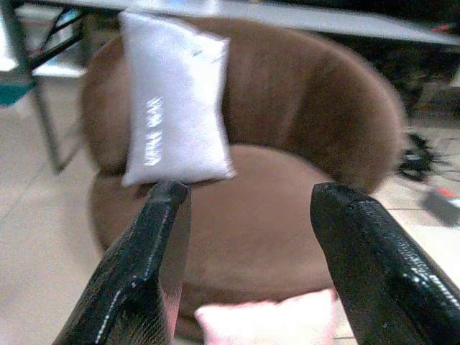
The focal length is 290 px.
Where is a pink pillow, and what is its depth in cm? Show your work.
Position in the image: (266, 320)
Endpoints: (195, 316), (338, 316)
Size in the image = 338 - 195 = 143 px
Real size ≈ 26.7 cm
Depth = focal length * real size / size in the image = 290 * 26.7 / 143 = 54.1 cm
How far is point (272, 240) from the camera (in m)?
0.580
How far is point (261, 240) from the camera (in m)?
0.576
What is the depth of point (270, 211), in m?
0.639
